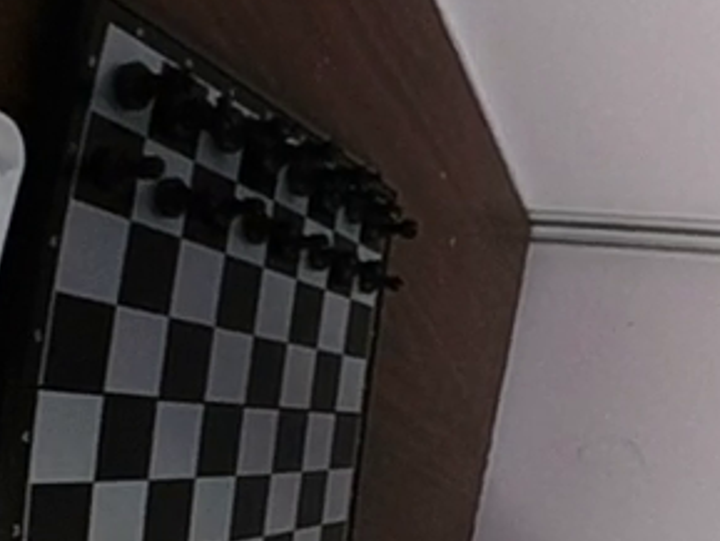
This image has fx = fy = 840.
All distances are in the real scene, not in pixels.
A straight line from pixel (300, 238) to pixel (85, 8) would be 6.7 inches long.
The distance between the lens and pixel (300, 238) is 16.1 inches.
Pixel (489, 285) has a depth from the camera of 30.3 inches.
Behind pixel (33, 355), at a greater camera distance, sits pixel (240, 517), by 4.5 inches.
In this photo, of pixel (295, 522) and pixel (467, 345), the one closer to the camera is pixel (295, 522).
From where the picture was taken, pixel (85, 8) is about 10.7 inches away.
